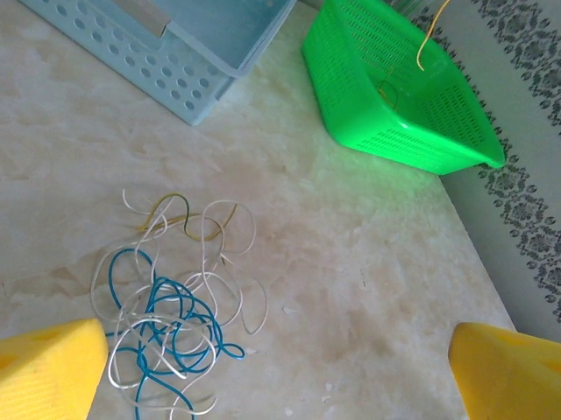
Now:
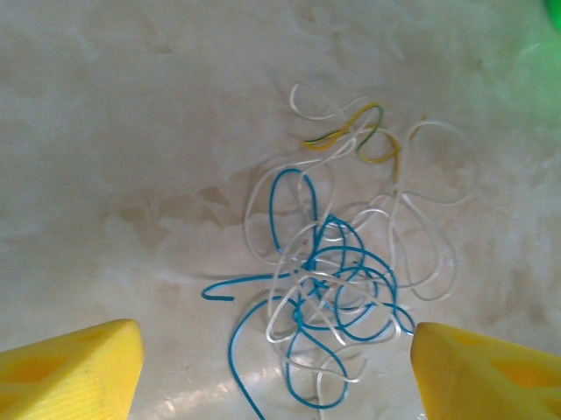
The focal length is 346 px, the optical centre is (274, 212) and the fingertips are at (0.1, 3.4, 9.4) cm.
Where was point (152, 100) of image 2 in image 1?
[9, 210]
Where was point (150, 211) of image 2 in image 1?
[3, 290]
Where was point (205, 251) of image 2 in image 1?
[54, 317]
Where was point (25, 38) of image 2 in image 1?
out of view
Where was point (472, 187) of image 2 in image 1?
[296, 251]
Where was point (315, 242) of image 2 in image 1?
[150, 299]
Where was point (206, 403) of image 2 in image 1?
out of view
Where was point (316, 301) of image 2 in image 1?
[157, 347]
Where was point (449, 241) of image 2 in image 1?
[283, 293]
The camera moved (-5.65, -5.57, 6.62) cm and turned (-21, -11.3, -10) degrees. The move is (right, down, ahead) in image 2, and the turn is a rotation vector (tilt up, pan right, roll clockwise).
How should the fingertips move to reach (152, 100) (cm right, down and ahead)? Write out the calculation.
Match in image 1: (9, 210)
Lens distortion: small
With the camera's turn undone = (9, 210) rotated by (21, 11.3, 10) degrees = (101, 45)
Parallax in y = 45 − 100 = -55 px
Pixels from centre = 45 − 212 = -167 px
Depth = (focal length × move down − pixels from centre × move ahead) ÷ parallax = (346 × (-5.57) − (-167) × 6.62) ÷ (-55) = (-1927.22 − (-1105.54)) ÷ (-55) = -821.68 ÷ (-55) = 14.9 cm
Right of the camera = (x − centre x) × depth ÷ focal length = (152 − 274) × 14.9 ÷ 346 = -5.3 cm
Down from the camera = (y − centre y) × depth ÷ focal length = (100 − 212) × 14.9 ÷ 346 = -4.8 cm
Offset = (right, down, depth) − fingertips = (-5.3, -4.8, 14.9) − (0.1, 3.4, 9.4) = (-5.4, -8.2, 5.5) cm
Would closing now pinch that exact spot? no
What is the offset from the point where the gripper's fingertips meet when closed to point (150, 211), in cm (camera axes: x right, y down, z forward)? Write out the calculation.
Match in image 1: (3, 290)
Lens distortion: small
With the camera's turn undone = (3, 290) rotated by (21, 11.3, 10) degrees = (100, 123)
Parallax in y = 123 − 211 = -88 px
Pixels from centre = 123 − 212 = -89 px
Depth = (focal length × move down − pixels from centre × move ahead) ÷ parallax = (346 × (-5.57) − (-89) × 6.62) ÷ (-88) = (-1927.22 − (-589.18)) ÷ (-88) = -1338.04 ÷ (-88) = 15.2 cm
Right of the camera = (x − centre x) × depth ÷ focal length = (150 − 274) × 15.2 ÷ 346 = -5.4 cm
Down from the camera = (y − centre y) × depth ÷ focal length = (211 − 212) × 15.2 ÷ 346 = 0.0 cm
Offset = (right, down, depth) − fingertips = (-5.4, 0.0, 15.2) − (0.1, 3.4, 9.4) = (-5.5, -3.4, 5.8) cm
Would closing now pinch that exact spot? no
